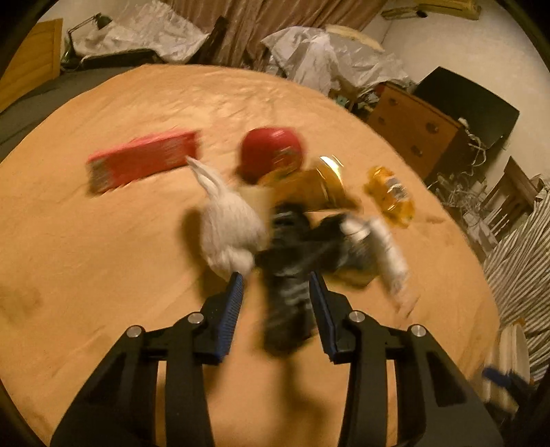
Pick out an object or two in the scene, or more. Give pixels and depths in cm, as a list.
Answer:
- dark crumpled wrapper [289,275]: 15.1 cm

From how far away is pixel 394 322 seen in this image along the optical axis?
17.3 centimetres

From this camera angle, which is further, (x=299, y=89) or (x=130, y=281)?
(x=299, y=89)

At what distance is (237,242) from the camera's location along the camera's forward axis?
138 millimetres

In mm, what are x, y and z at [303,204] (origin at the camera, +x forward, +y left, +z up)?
(179, -23, 20)

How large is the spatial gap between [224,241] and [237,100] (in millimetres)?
502

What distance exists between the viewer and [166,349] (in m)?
0.063

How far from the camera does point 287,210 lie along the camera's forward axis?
0.184 m

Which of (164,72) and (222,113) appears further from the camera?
(164,72)

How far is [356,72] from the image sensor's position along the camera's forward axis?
1422mm

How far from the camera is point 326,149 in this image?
0.412m

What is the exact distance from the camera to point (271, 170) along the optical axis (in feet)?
0.724

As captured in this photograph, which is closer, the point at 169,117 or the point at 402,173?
the point at 169,117

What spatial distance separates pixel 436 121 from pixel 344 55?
1048 mm

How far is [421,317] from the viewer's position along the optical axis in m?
0.184

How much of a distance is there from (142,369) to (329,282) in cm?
16.4

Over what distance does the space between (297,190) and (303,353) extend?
131 mm

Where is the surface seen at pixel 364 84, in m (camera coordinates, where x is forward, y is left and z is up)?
(1.474, -0.793, 1.297)
